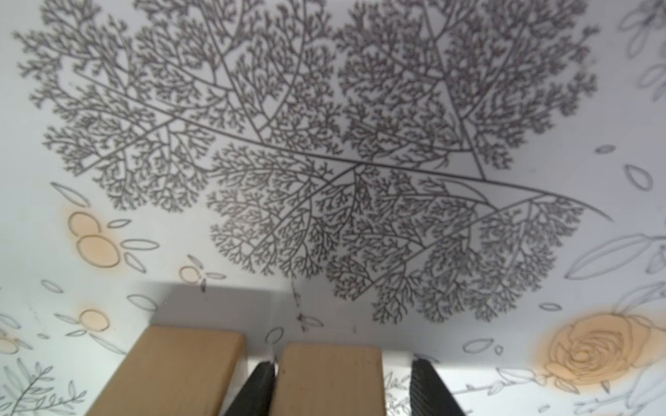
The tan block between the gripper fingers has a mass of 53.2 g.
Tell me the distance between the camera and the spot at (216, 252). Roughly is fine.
90 mm
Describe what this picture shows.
A gripper's dark fingers are on either side of a tan block, with another tan block to the left, on a white surface printed with leafy branches and orange flowers.
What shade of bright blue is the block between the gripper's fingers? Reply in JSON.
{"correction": "The block between the fingers is not blue", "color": "tan"}
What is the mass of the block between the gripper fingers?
53.2 g
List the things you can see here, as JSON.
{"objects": ["tan block between the gripper fingers", "second tan block", "dark gripper fingers", "white surface with a printed plant and flower pattern"]}
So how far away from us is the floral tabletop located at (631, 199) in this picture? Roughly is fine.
77 mm
